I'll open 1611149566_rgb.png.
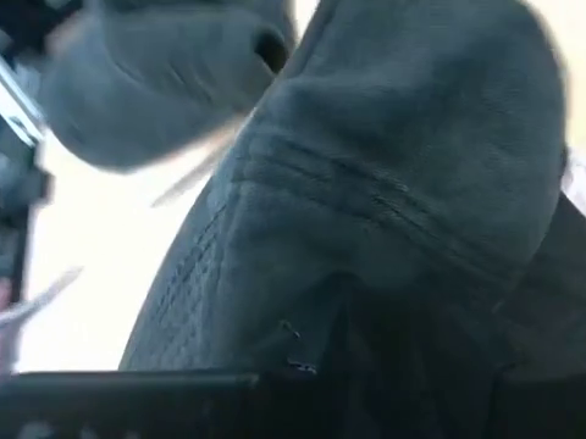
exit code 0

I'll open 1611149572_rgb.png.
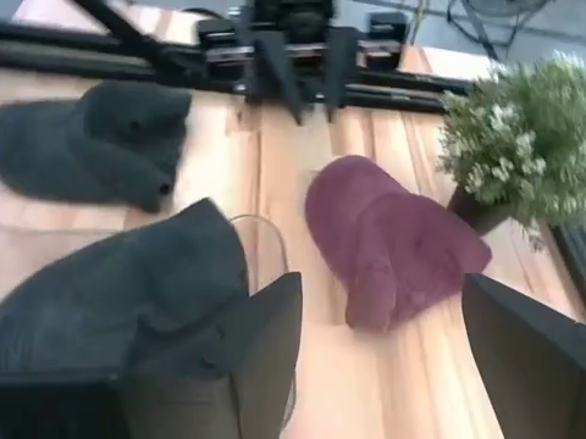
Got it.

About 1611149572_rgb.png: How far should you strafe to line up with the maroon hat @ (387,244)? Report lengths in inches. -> 1.2 inches to the right
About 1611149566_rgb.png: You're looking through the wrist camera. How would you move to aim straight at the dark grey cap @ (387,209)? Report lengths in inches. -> 0.1 inches to the right / 0.6 inches up
